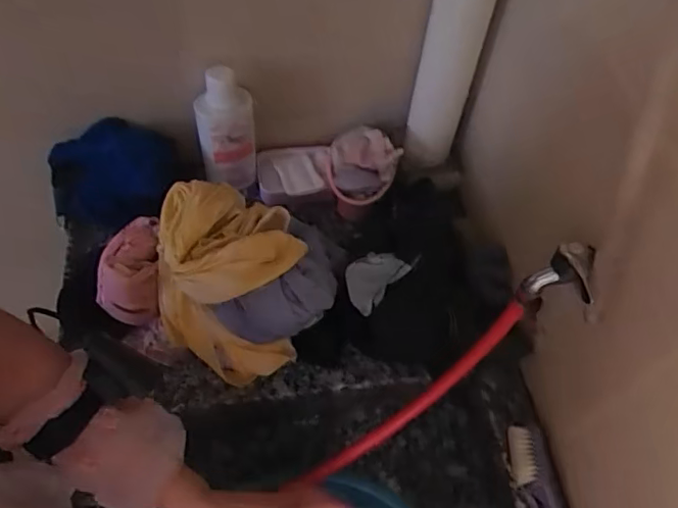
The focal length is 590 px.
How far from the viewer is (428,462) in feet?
2.938

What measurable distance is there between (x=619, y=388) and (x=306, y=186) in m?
0.505

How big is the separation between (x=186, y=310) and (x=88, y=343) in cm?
15.9

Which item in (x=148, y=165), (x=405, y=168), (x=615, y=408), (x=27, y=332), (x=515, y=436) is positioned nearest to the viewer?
(x=27, y=332)

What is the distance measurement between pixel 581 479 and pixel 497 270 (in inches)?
10.53

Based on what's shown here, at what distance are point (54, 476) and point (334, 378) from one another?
0.338 m

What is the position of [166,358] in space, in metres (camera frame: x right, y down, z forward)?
(-0.221, 0.134, 0.754)

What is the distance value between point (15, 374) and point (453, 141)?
65.0 cm

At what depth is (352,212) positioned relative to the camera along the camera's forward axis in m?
0.900

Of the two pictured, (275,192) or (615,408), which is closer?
(615,408)

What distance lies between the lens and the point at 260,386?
0.756 m

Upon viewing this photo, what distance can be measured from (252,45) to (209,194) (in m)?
0.228

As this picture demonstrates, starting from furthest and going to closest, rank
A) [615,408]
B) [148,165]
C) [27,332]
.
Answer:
1. [148,165]
2. [615,408]
3. [27,332]

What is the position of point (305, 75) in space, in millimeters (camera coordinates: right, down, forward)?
(-46, -248, 817)

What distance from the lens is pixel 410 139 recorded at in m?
0.885

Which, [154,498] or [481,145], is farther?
[481,145]

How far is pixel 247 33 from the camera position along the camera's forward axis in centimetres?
75.3

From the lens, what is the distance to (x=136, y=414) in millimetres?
520

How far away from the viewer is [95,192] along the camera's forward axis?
2.754ft

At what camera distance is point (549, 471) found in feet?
2.373

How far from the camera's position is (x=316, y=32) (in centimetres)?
75.6

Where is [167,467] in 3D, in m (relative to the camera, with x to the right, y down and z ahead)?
(-0.157, 0.196, 0.537)

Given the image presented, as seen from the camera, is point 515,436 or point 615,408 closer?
point 615,408
